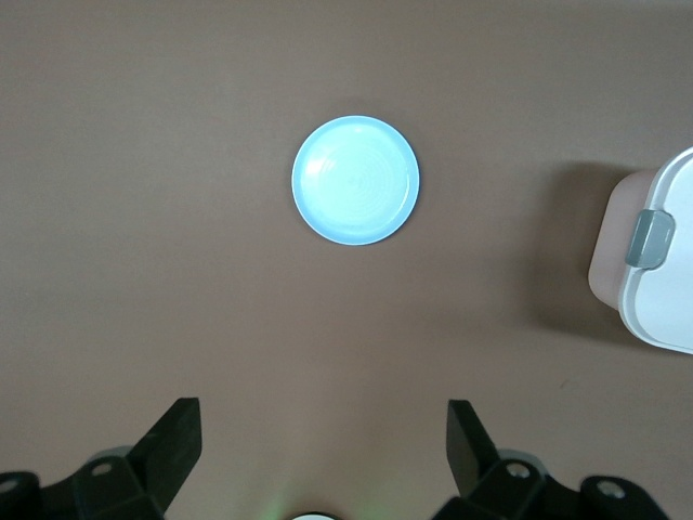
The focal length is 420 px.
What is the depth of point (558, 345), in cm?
64.7
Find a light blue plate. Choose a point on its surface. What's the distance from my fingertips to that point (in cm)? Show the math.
Where the fingertips would meet: pixel (323, 423), depth ≈ 16.4 cm
Light blue plate: pixel (354, 181), depth ≈ 62.3 cm
Forward = object depth − fingertip depth = 62.3 − 16.4 = 45.9 cm
Right of the fingertips ≈ 1.7 cm
Down from the fingertips ≈ -18.5 cm
Straight-line distance = √(forward² + right² + down²) = √(45.9² + 1.7² + (-18.5)²) = 49.5 cm
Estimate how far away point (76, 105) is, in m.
0.635
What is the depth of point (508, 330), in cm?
64.8
